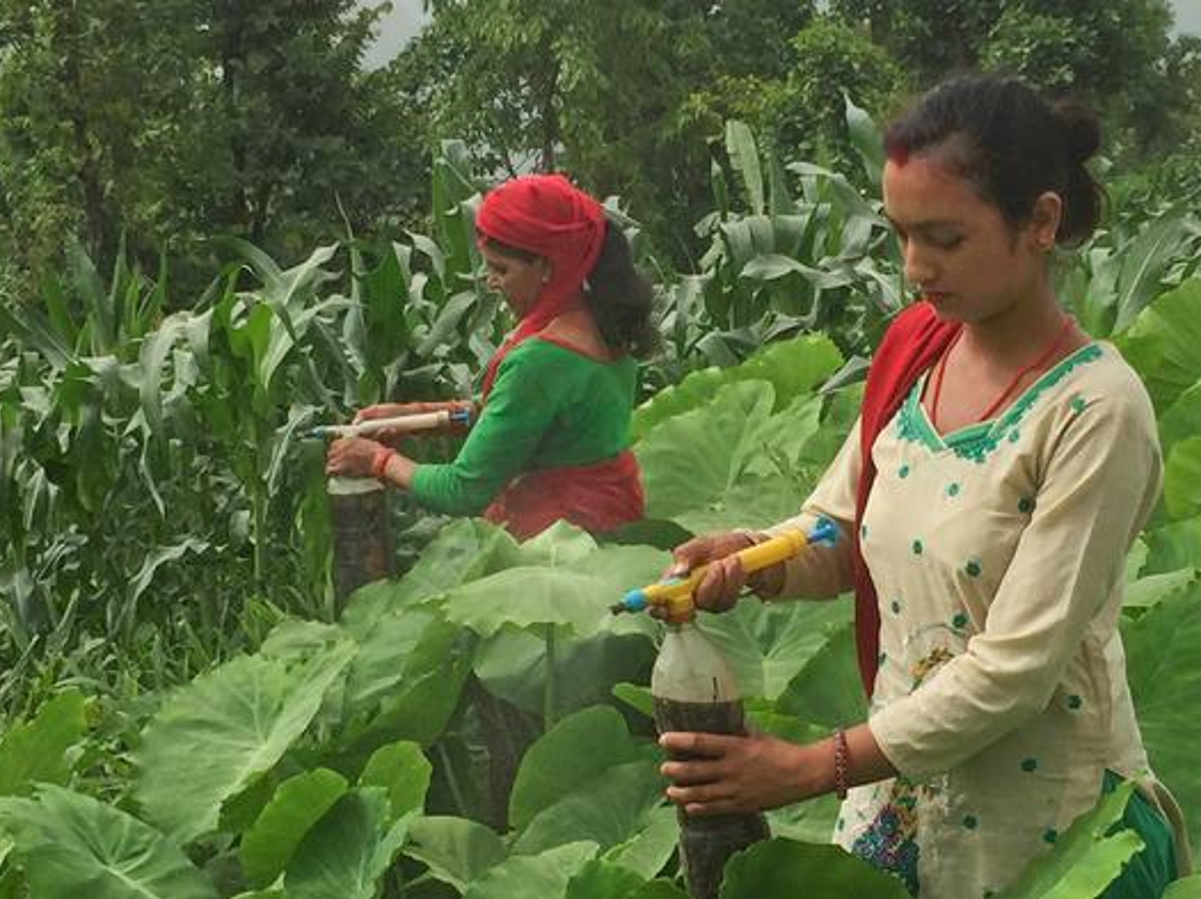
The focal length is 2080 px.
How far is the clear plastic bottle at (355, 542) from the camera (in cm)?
275.8
